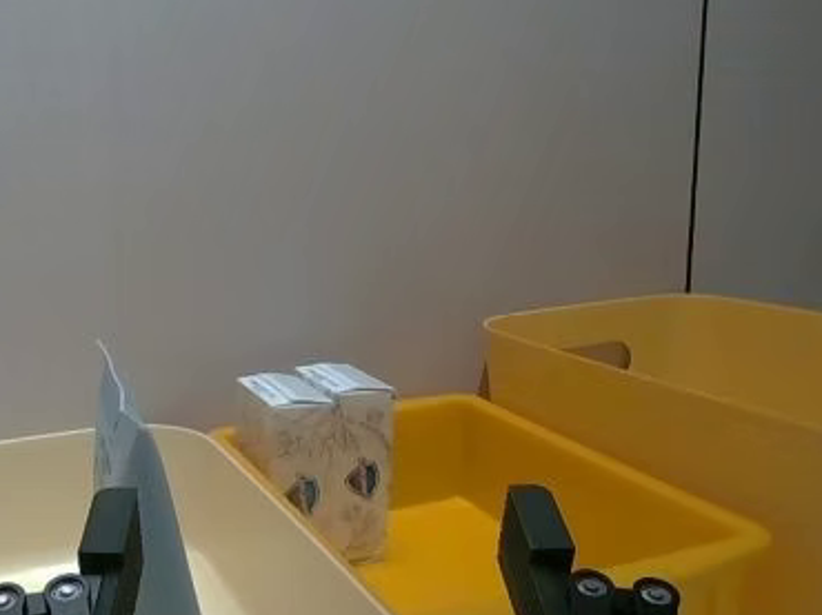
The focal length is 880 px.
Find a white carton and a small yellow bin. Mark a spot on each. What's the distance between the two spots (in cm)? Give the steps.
White carton: at (287, 416), depth: about 44.4 cm
Small yellow bin: at (460, 449), depth: about 56.1 cm
Gap across the image: about 11.4 cm
Depth gap = 56.1 - 44.4 = 11.7 cm
Total distance = sqrt(gap across the image^2 + depth gap^2) = sqrt(11.4^2 + 11.7^2) = 16.3 cm
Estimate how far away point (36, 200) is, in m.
0.456
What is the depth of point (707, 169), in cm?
61.8
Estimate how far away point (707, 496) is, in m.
0.396
